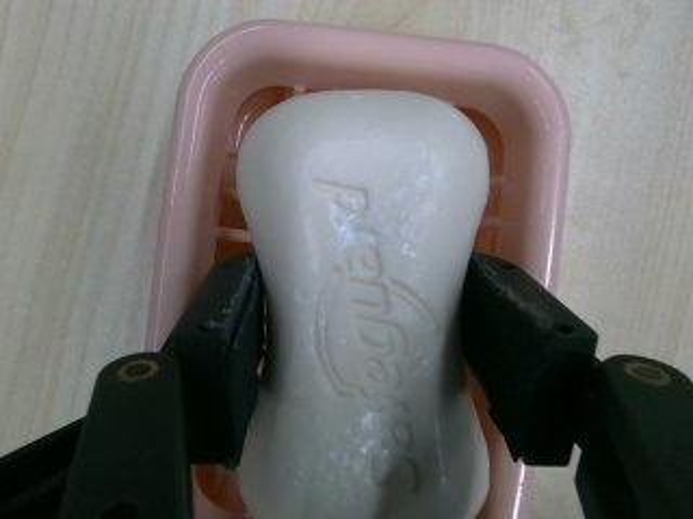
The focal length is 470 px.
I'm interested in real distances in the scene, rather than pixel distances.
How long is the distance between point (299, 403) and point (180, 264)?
0.145 ft

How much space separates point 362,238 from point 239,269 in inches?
0.97

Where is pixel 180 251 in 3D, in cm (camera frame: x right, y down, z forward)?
(-3.6, -0.2, 10.0)

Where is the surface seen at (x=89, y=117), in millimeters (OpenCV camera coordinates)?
(-72, -40, 127)

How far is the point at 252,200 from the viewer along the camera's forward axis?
8.2cm

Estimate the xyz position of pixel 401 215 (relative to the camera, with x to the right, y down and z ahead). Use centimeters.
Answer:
(0.9, -0.7, 7.6)

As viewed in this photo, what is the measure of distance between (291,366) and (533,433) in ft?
0.126

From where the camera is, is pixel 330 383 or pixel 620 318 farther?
pixel 620 318

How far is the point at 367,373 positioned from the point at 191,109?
66 mm

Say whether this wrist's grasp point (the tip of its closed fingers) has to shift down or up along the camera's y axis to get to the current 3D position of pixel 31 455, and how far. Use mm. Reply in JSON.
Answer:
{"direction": "down", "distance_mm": 18}

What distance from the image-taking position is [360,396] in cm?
7.3

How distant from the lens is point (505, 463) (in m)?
0.095

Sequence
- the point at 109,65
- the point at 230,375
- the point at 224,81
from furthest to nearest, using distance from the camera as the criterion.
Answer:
the point at 109,65 > the point at 224,81 > the point at 230,375

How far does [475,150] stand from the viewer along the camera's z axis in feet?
0.272

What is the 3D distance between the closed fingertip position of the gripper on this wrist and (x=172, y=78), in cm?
7.9

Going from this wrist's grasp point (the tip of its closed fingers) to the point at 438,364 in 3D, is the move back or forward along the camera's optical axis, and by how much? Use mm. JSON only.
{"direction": "back", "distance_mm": 37}

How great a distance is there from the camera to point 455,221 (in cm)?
8.0

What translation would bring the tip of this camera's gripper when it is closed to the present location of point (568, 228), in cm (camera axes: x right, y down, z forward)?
(5.9, -1.6, 2.1)

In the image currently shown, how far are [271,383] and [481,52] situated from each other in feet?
0.262

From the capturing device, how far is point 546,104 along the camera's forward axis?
101 mm

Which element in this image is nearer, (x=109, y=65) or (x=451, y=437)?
(x=451, y=437)

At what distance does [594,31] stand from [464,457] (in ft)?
0.402

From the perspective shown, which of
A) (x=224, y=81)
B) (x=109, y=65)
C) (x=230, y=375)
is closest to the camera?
(x=230, y=375)

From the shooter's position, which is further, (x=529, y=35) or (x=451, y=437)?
(x=529, y=35)

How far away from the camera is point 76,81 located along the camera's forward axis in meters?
0.127

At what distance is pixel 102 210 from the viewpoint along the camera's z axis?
0.418 ft

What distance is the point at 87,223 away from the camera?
0.127 m
